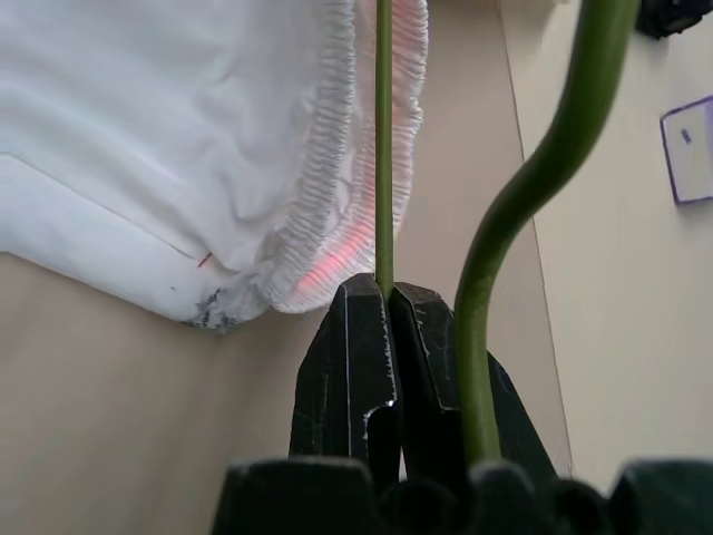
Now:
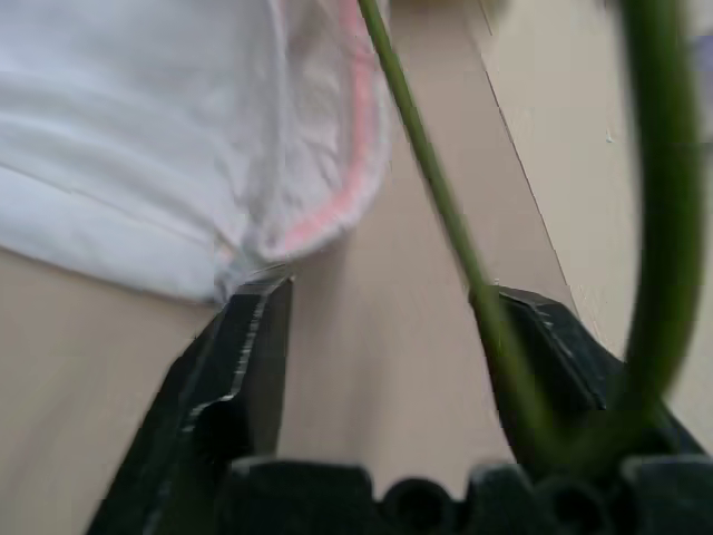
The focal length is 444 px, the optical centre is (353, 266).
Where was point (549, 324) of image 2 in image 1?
on the gripper
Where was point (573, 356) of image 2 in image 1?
on the gripper
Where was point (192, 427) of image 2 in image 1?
on the gripper
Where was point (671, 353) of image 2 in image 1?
on the gripper
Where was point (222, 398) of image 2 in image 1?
on the gripper
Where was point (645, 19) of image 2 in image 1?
on the gripper
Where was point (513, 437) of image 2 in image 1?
on the gripper
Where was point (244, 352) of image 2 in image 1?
on the gripper
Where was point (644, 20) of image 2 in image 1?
on the gripper
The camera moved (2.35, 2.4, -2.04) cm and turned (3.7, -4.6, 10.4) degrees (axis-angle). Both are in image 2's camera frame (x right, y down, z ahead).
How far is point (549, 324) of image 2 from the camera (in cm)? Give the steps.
Match in image 1: it moves with the camera, so can't triangulate
Depth by eye ≈ 7.2 cm
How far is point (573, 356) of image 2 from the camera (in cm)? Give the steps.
Match in image 1: it moves with the camera, so can't triangulate
Depth by eye ≈ 6.6 cm
